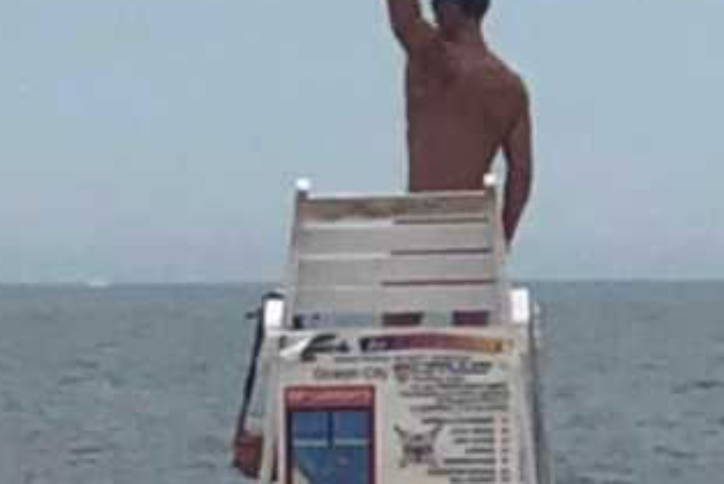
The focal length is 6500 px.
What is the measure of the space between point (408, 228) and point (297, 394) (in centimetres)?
75

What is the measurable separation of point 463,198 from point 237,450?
107 cm

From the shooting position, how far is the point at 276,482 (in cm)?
1721

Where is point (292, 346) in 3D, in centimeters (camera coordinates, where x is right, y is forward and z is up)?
(-18, 1714, -27)

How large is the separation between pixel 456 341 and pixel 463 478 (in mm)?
360

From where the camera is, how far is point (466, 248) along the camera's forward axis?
1751 centimetres

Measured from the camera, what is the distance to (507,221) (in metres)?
18.3

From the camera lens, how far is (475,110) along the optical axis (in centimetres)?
1836

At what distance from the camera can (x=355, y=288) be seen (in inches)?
691

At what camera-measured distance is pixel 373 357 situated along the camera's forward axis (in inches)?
670

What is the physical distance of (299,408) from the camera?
17058 mm

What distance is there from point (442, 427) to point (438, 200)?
31.8 inches

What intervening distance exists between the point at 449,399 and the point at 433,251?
659mm

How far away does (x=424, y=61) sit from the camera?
60.2ft

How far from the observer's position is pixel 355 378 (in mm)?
17016

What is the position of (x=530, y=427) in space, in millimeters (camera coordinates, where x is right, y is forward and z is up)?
(445, 17155, -488)

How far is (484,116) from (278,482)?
165 centimetres

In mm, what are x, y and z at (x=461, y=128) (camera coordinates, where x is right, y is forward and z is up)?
(282, 18424, 321)
